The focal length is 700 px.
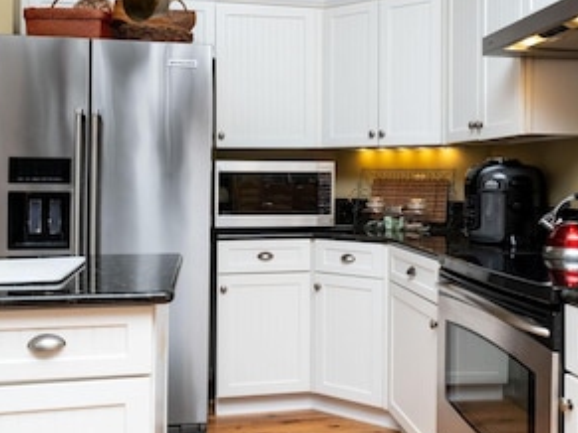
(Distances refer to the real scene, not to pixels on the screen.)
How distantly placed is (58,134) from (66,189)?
0.24 metres

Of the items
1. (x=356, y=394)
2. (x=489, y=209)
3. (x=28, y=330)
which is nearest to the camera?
(x=28, y=330)

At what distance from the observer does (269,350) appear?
3.43 m

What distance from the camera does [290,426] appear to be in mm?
3318

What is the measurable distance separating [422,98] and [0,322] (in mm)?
2434

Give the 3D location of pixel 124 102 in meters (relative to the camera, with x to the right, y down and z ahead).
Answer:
(-0.71, -0.49, 3.06)

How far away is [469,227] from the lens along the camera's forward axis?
2.92 metres

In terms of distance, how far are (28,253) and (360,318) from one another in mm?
1505

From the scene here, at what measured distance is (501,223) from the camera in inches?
109

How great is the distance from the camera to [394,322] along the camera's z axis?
313cm

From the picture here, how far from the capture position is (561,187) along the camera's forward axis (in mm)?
2962

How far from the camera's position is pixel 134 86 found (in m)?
3.06

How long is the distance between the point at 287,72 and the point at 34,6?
1268mm

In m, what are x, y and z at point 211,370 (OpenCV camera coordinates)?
(-0.39, 0.77, 3.49)

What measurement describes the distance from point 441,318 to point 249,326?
1.22 metres

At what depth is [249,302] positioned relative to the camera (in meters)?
3.42

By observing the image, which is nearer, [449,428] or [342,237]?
[449,428]

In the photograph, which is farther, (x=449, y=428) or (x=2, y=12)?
(x=2, y=12)

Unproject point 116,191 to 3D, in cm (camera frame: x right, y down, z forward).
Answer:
(-74, -10, 306)

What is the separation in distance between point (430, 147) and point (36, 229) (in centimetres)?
193

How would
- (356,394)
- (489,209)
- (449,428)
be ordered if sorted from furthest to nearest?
1. (356,394)
2. (489,209)
3. (449,428)

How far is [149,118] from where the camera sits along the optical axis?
308 centimetres
